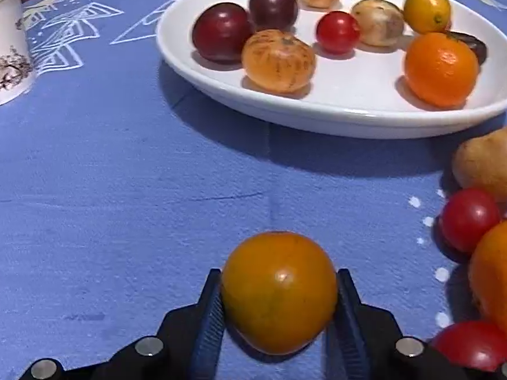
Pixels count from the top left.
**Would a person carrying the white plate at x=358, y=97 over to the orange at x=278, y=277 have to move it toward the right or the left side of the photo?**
left

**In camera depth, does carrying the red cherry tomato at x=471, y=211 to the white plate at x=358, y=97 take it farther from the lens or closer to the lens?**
farther

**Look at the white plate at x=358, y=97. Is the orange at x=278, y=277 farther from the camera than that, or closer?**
closer

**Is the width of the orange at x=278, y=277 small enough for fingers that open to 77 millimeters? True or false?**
True.

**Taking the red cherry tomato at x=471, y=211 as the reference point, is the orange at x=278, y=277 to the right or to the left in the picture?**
left

